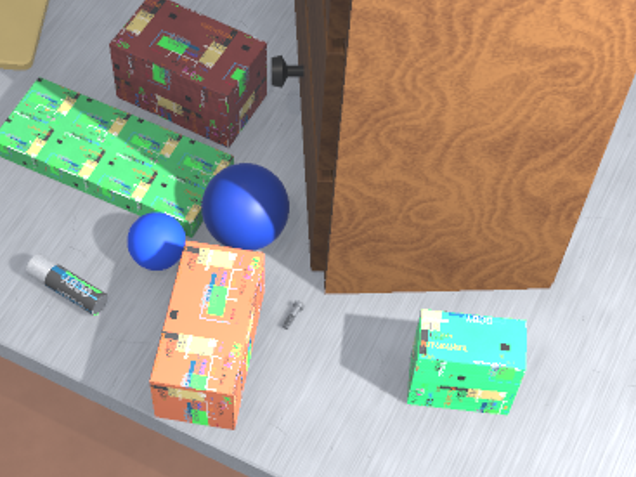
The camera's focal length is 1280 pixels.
Prompt: How much is the distance from the spot at (220,56) to the ball at pixel (245,207)?
A. 0.155 meters B. 0.264 meters
Response: A

Prompt: Where along the depth axis is the spot at (129,274), counting from the camera?
A. 1.076 meters B. 2.182 meters
Response: A

Prompt: distance from camera to the spot at (479,120)?
A. 0.886 meters B. 0.594 meters
Response: A

Prompt: How much is the distance from the box at pixel (189,70) to the spot at (584,467)?
A. 1.794 meters B. 1.145 meters C. 0.731 meters D. 0.467 meters
Response: D

